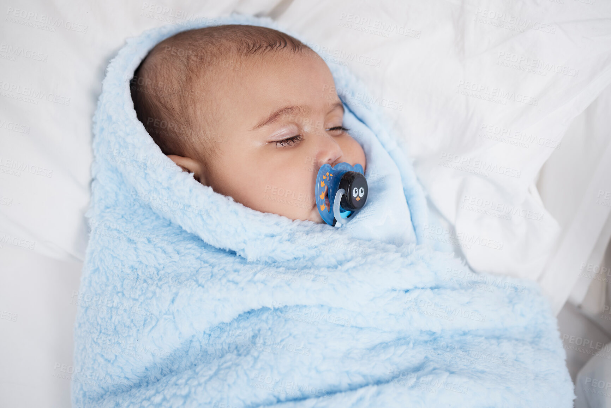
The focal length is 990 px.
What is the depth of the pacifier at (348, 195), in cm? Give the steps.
Endpoints: (343, 162), (343, 223)
Physical size ≈ 4.1 cm
Apparent size = 223 − 162 = 61 px
Depth = focal length × physical size ÷ apparent size = 990 × 4.1 ÷ 61 = 66.5 cm
